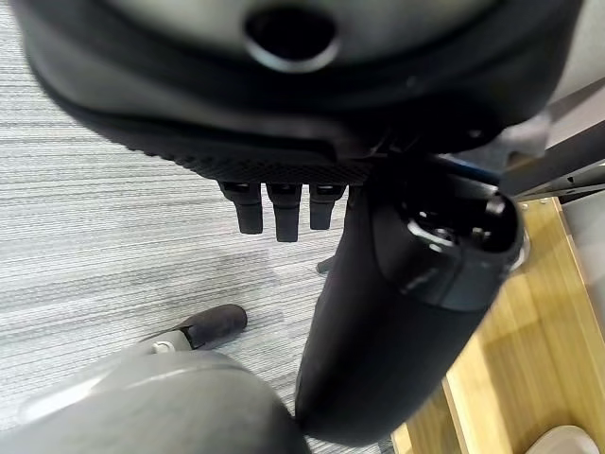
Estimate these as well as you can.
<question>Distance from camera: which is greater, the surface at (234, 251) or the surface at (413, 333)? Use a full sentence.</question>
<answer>Comparing how far the surface at (234, 251) and the surface at (413, 333) are from the camera, the farther is the surface at (234, 251).</answer>
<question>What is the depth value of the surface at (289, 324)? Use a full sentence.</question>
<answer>Relative to the camera, the surface at (289, 324) sits at a depth of 22.6 inches.</answer>
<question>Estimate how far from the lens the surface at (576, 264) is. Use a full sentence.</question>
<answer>The z-distance from the camera to the surface at (576, 264) is 16.9 inches.</answer>
